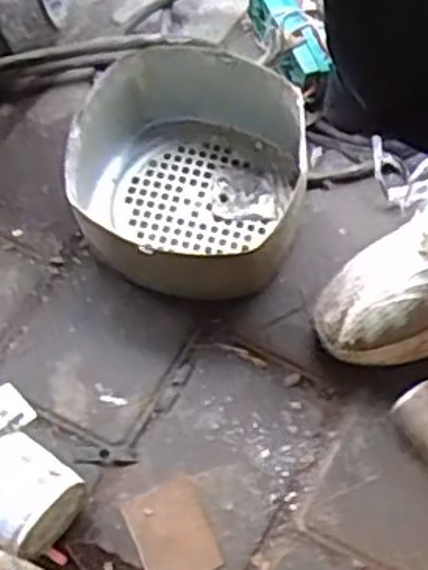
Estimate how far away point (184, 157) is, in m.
0.64
